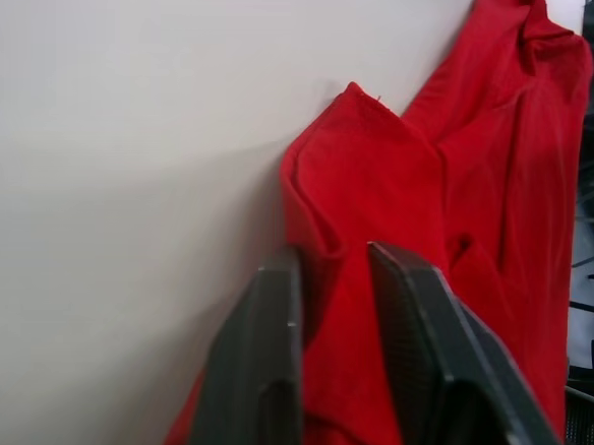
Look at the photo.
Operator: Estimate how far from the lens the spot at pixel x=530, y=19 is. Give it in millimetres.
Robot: That's 292 mm.
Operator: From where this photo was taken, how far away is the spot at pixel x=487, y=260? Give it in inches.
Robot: 7 in from the camera.
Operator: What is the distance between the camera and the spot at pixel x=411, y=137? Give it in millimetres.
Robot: Estimated at 155 mm.
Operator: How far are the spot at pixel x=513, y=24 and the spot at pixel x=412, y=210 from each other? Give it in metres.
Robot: That's roughly 0.21 m.
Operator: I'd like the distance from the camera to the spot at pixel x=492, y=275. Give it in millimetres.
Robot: Estimated at 185 mm.
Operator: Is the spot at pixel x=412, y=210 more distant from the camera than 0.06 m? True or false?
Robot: true
